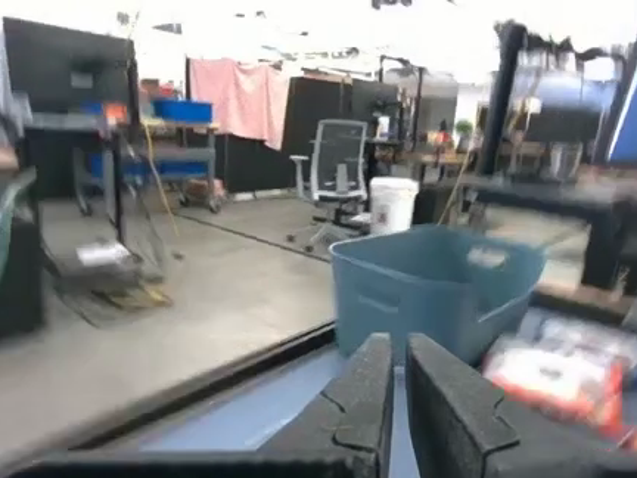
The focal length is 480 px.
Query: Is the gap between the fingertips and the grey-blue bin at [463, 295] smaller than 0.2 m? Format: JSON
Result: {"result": false}
